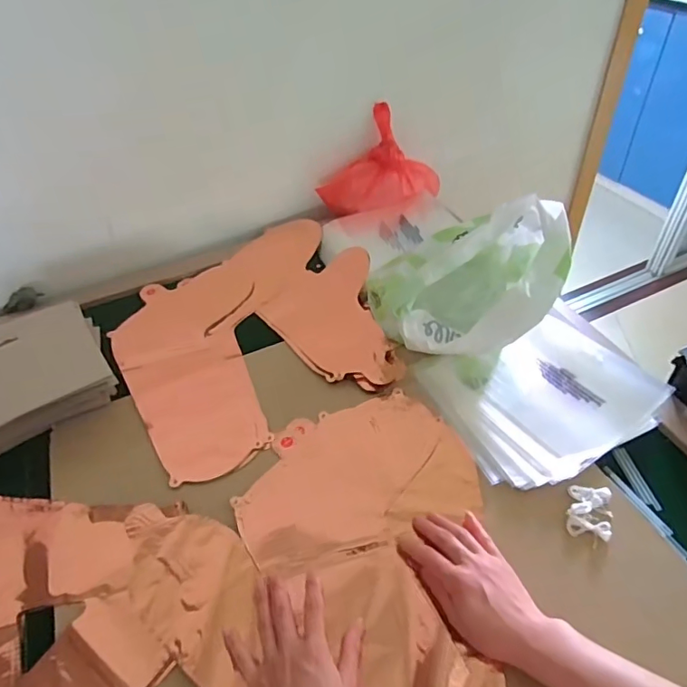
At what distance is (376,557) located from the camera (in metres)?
0.52

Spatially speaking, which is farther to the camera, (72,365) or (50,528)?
(72,365)

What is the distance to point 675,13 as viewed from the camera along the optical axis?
1922mm

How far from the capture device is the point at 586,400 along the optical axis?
25.00 inches

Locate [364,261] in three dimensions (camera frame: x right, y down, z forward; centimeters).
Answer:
(3.4, -13.5, 83.0)

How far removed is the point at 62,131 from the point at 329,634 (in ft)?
2.61

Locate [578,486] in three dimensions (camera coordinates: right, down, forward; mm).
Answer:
(264, 160, 562)

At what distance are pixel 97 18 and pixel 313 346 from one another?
22.72 inches

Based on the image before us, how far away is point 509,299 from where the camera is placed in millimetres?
614

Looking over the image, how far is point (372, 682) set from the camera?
442mm

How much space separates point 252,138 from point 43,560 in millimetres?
728

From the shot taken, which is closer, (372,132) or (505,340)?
(505,340)

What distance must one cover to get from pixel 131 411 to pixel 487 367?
1.613ft

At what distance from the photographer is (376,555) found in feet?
1.72

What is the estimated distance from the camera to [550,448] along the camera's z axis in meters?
0.59

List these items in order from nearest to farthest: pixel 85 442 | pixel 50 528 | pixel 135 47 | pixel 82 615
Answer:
pixel 82 615 < pixel 50 528 < pixel 85 442 < pixel 135 47

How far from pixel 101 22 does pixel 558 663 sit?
97.3 centimetres

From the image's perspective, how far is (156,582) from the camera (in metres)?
0.52

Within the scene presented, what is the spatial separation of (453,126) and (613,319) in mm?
1068

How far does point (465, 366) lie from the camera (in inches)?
27.97

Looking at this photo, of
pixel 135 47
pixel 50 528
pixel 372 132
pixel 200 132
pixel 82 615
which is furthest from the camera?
pixel 372 132

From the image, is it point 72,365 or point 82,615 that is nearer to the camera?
point 82,615

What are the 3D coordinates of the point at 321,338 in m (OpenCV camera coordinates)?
(-0.032, -0.008, 0.749)
